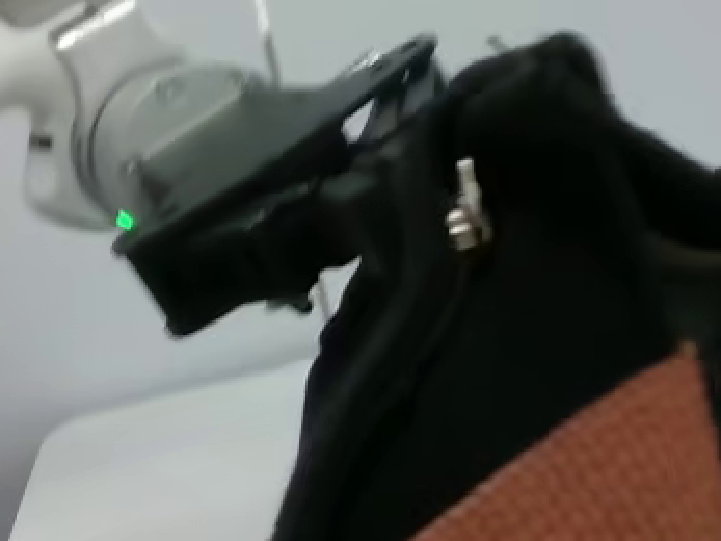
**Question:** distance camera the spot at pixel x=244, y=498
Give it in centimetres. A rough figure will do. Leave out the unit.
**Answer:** 68

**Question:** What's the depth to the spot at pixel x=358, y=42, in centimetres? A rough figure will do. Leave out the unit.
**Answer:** 80

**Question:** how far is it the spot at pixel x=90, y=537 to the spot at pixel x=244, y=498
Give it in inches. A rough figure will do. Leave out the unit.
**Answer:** 3

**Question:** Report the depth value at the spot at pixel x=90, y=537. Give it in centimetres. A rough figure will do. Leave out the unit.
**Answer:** 68

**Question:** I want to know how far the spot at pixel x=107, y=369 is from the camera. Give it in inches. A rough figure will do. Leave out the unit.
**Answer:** 33

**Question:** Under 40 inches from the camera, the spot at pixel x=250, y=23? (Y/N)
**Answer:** Y.

